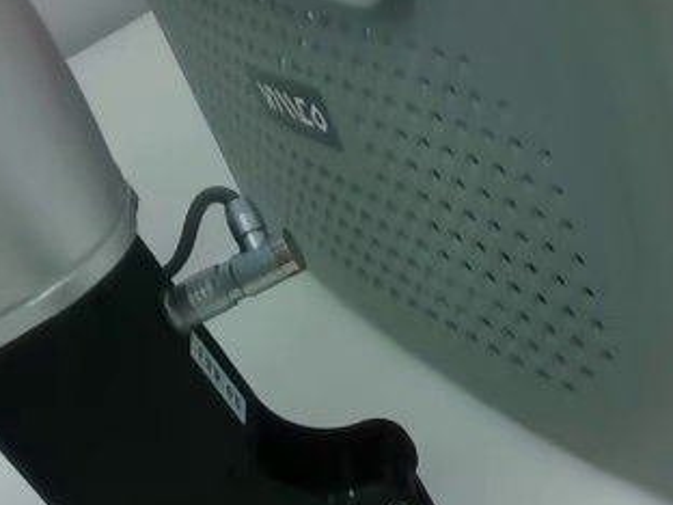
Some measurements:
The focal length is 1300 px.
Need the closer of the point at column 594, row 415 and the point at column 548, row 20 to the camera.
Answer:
the point at column 548, row 20
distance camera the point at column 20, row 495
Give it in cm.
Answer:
around 47.8 centimetres
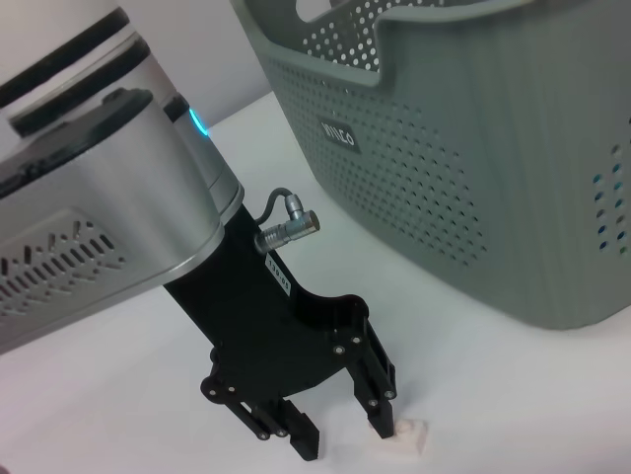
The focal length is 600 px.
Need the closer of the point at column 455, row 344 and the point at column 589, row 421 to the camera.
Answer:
the point at column 589, row 421
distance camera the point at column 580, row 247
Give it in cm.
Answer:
around 29.4 centimetres
